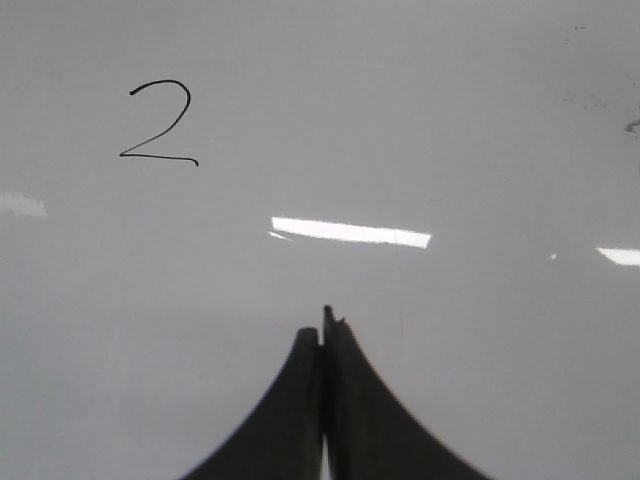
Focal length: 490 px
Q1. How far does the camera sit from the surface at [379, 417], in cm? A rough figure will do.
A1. 8

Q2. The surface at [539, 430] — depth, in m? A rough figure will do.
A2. 0.35

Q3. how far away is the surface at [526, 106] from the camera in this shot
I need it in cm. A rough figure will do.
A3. 38

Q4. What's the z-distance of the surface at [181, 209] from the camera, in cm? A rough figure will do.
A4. 36

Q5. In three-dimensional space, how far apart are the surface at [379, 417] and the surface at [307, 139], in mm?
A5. 309

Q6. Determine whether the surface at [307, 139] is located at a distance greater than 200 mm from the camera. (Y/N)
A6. Y

